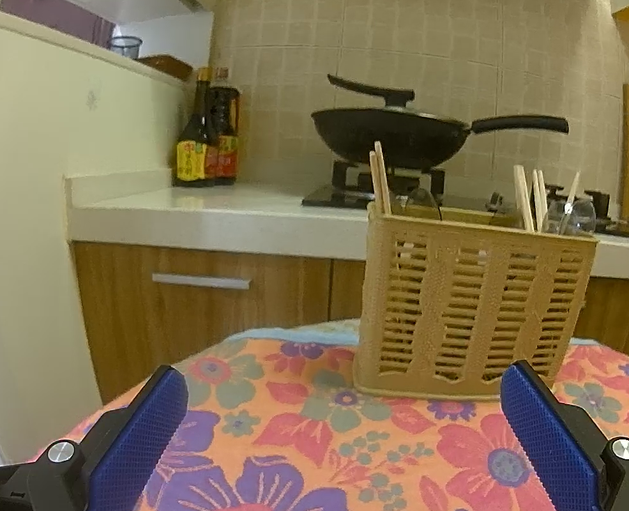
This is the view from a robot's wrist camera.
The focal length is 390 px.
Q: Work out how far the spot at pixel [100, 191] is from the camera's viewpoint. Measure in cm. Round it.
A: 57 cm
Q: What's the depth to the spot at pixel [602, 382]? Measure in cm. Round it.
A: 30 cm
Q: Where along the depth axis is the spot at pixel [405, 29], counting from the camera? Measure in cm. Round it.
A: 94 cm
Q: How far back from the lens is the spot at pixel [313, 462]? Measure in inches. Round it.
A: 9 in
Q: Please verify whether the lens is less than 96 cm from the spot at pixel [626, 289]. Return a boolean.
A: true
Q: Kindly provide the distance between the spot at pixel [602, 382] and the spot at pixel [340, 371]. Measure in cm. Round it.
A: 26 cm
